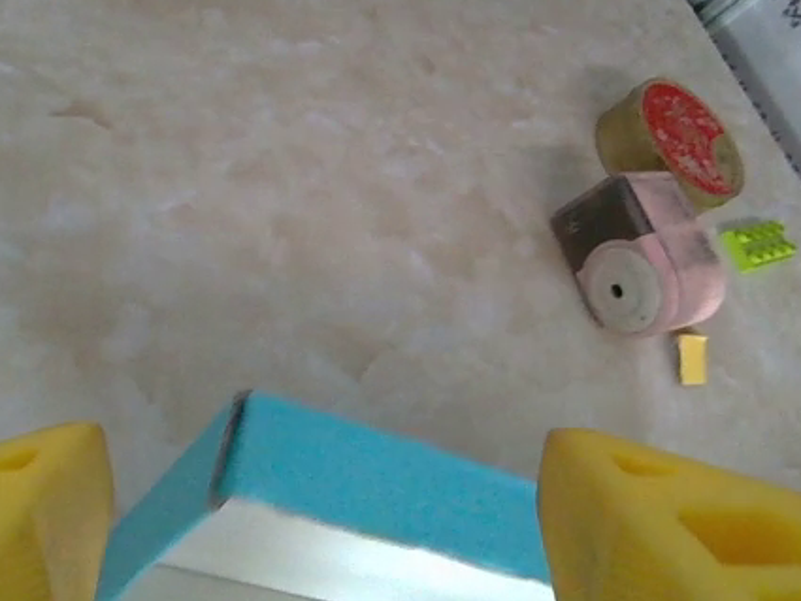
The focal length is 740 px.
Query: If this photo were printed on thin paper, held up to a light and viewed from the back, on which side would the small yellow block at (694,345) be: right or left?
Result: Left
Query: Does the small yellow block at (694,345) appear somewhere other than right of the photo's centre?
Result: No
